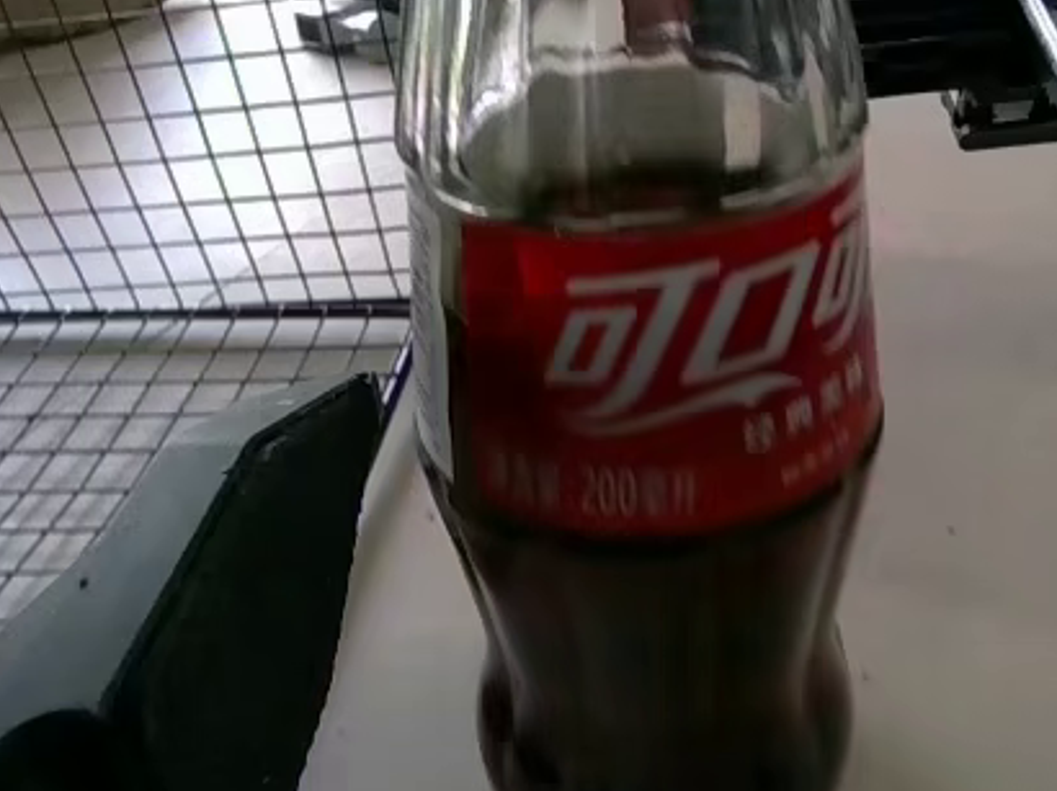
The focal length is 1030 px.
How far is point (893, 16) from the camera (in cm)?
20.0
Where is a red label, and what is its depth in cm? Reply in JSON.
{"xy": [669, 382], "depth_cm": 9.6}
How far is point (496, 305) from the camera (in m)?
0.096
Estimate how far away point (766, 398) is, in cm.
9.9
